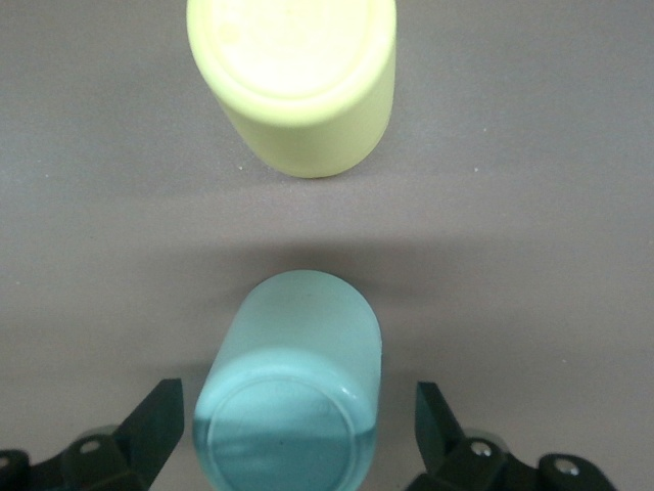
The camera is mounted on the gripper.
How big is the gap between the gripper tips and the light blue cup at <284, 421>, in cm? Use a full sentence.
The distance separating the light blue cup at <284, 421> from the fingertips is 5.0 cm.
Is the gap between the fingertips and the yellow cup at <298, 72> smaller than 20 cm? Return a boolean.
true
